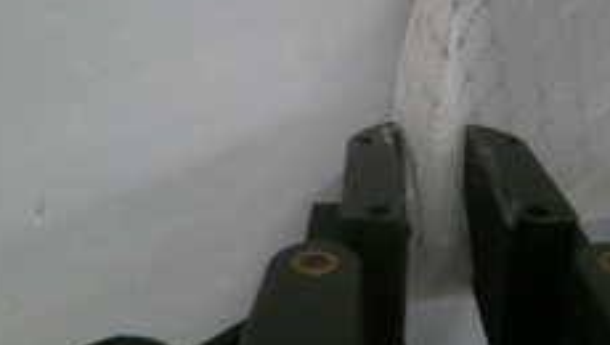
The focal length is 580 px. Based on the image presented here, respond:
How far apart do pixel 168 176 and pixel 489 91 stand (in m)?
0.059

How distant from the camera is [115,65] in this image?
4.36 inches

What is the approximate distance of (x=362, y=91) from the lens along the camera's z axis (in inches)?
4.80

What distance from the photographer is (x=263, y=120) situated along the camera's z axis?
115 millimetres

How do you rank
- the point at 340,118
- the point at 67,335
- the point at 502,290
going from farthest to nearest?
the point at 340,118 > the point at 67,335 > the point at 502,290

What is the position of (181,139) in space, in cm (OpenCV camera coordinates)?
(-2.2, -0.6, 11.0)

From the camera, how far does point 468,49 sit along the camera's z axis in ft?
0.313

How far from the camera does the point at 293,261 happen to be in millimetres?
70

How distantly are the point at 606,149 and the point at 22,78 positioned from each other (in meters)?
0.105

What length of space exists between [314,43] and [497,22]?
4.1cm

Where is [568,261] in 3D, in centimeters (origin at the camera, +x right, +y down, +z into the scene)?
(3.3, 1.1, 6.9)

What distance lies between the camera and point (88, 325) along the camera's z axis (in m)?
0.097

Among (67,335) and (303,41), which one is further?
(303,41)

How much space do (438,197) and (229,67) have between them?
50 millimetres

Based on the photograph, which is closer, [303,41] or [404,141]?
[404,141]

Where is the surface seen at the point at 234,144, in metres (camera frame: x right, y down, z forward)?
(-0.013, -0.005, 0.112)

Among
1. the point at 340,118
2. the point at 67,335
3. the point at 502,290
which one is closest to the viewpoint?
the point at 502,290

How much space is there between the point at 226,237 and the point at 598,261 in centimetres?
6.4

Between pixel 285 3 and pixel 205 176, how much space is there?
0.137ft

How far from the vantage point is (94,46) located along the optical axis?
0.363ft

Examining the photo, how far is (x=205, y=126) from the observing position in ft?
0.366

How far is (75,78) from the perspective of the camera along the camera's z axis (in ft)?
0.355
